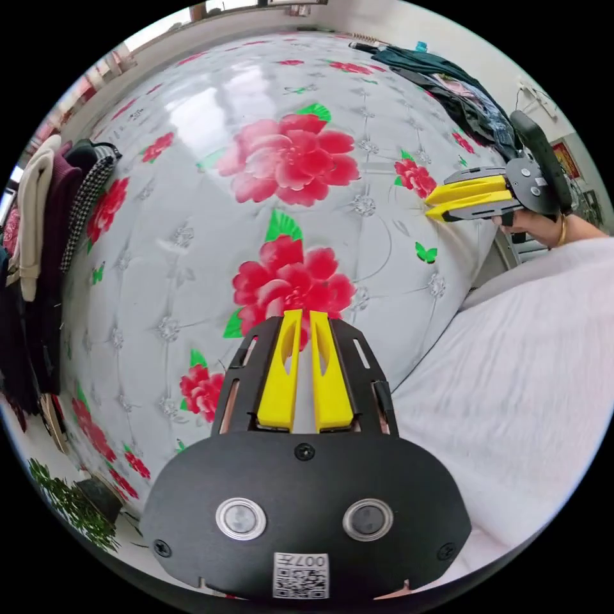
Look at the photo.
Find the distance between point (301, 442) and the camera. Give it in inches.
1.9 inches.
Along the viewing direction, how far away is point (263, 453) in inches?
1.8 inches.
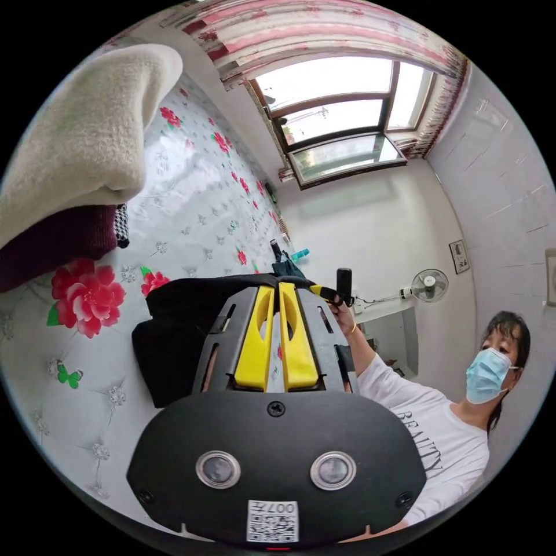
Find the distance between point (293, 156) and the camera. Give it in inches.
68.9 inches.
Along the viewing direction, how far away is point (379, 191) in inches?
71.8 inches.
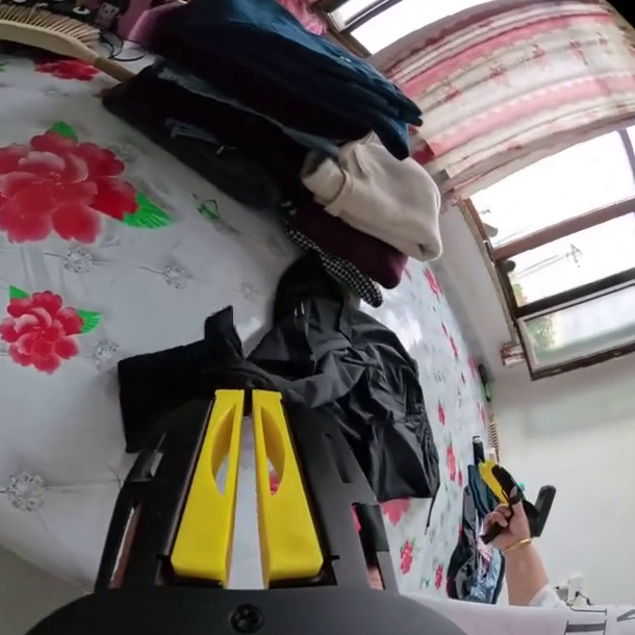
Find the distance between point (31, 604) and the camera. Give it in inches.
2.7 inches.
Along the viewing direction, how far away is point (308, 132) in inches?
16.5 inches.
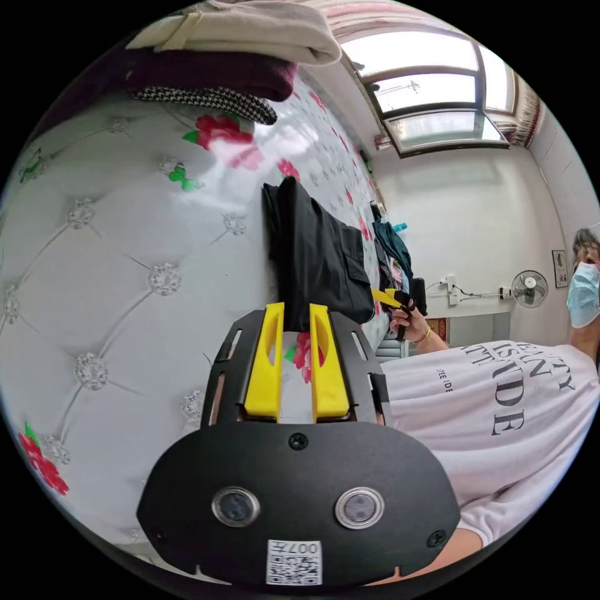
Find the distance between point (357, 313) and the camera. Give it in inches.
14.7 inches.
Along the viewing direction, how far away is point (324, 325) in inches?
4.1 inches.
